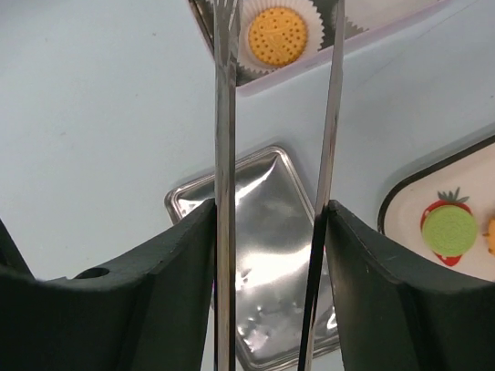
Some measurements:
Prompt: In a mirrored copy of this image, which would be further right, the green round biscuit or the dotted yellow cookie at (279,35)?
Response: the dotted yellow cookie

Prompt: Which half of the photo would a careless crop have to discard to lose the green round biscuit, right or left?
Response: right

